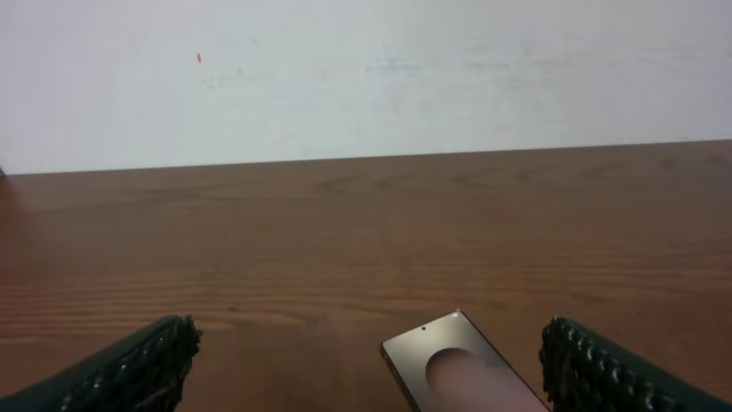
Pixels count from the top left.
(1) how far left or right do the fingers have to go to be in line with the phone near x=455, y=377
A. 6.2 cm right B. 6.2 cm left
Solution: A
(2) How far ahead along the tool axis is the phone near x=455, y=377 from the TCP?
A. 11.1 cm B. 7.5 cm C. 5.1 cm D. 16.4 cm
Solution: A
